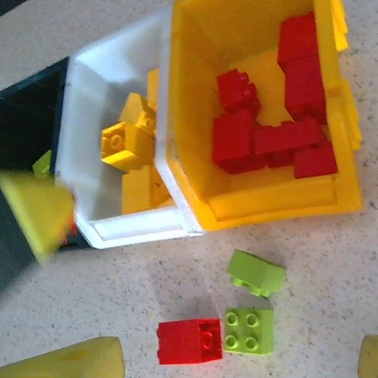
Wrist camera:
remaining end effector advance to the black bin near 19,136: 33.0 cm.
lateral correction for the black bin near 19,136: Left 24.5 cm.
